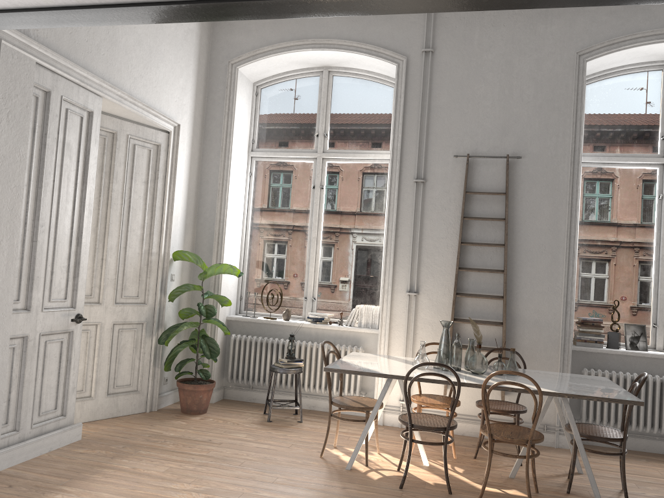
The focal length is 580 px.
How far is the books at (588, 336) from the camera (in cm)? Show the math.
Edges: (576, 335), (604, 337)
Physical span ≈ 28.6 cm
Span in the image = √((604 - 576)² + (337 - 335)²) = 28 px
Depth = focal length × physical span / span in the image = 580 × 28.6 / 28 = 592.4 cm
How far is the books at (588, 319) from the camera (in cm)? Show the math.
Edges: (577, 319), (603, 320)
Physical span ≈ 26.0 cm
Span in the image = √((603 - 577)² + (320 - 319)²) = 26 px
Depth = focal length × physical span / span in the image = 580 × 26.0 / 26 = 580.0 cm
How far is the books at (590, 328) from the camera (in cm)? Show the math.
Edges: (576, 327), (604, 328)
Physical span ≈ 27.6 cm
Span in the image = √((604 - 576)² + (328 - 327)²) = 28 px
Depth = focal length × physical span / span in the image = 580 × 27.6 / 28 = 571.7 cm
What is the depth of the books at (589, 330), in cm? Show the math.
Edges: (577, 329), (604, 330)
Physical span ≈ 26.5 cm
Span in the image = √((604 - 577)² + (330 - 329)²) = 27 px
Depth = focal length × physical span / span in the image = 580 × 26.5 / 27 = 569.3 cm
